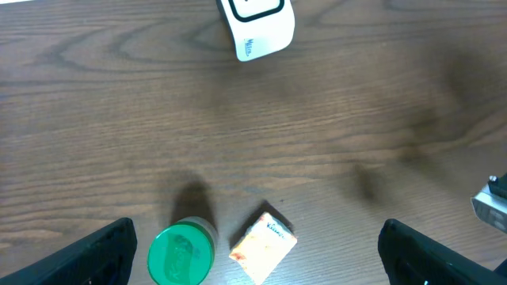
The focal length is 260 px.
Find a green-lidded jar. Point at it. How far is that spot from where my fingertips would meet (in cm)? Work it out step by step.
Where the fingertips would meet: pixel (253, 233), depth ≈ 9.5 cm
Green-lidded jar: pixel (184, 245), depth ≈ 25.9 cm
Forward = object depth - fingertip depth = 25.9 - 9.5 = 16.4 cm
Right of the fingertips ≈ -7.1 cm
Down from the fingertips ≈ 7.0 cm
Distance = √(forward² + right² + down²) = √(16.4² + (-7.1)² + 7.0²) = 19.2 cm
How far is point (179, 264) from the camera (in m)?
0.26
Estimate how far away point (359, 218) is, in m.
0.36
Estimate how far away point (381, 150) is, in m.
0.38
